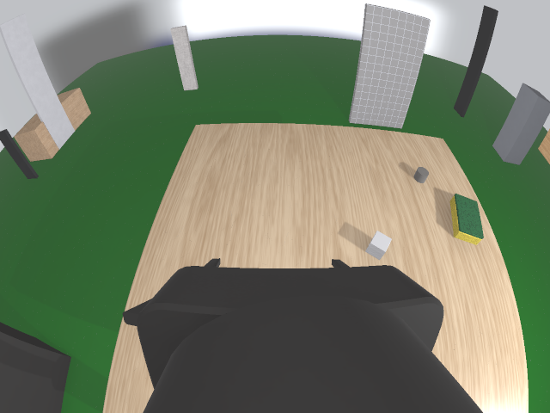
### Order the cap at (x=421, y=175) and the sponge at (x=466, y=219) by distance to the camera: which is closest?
sponge

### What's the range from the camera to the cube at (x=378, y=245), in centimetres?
38.3

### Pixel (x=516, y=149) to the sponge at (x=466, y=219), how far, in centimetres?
229.6

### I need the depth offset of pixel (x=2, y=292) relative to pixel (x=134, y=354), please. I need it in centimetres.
58.1

